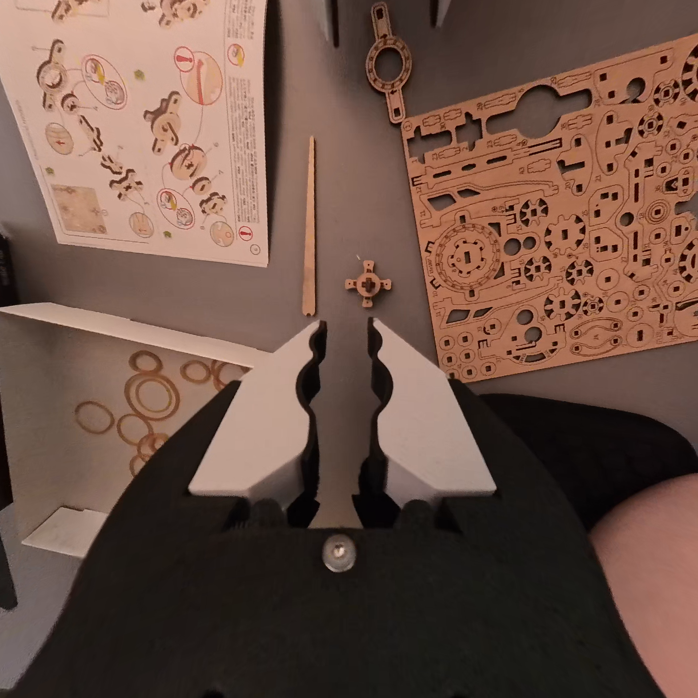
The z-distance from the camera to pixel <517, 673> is 3.8 cm.
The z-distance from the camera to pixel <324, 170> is 17.6 cm.
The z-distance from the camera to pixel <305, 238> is 18.7 cm.
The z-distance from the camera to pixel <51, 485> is 23.7 cm.
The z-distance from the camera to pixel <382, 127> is 16.9 cm.
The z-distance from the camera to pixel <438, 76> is 16.1 cm.
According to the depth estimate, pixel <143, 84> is 15.5 cm from the camera.
